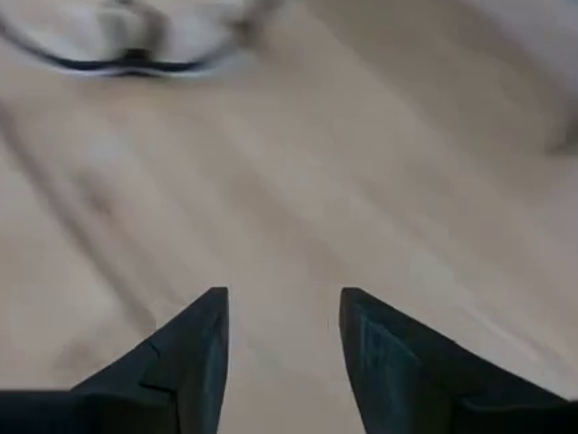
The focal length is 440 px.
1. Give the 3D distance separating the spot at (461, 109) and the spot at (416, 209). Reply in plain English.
Just about 6.6 cm.
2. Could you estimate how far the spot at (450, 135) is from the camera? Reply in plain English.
It's about 23.5 cm away.
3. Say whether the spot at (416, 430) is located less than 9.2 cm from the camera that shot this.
Yes.
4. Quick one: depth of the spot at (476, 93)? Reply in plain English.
24.7 cm or so.
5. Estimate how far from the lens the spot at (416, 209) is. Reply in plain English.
The camera is 21.7 cm from the spot at (416, 209).
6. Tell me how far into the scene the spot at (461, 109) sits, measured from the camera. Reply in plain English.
About 24.2 cm.
